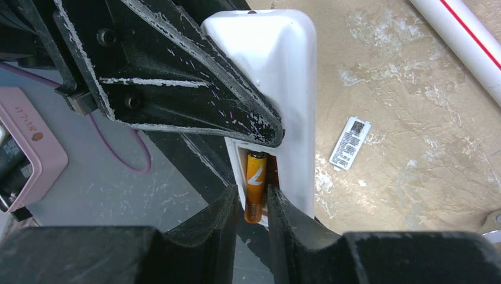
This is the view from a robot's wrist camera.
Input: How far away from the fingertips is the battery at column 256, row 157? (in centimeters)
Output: 2.8 centimeters
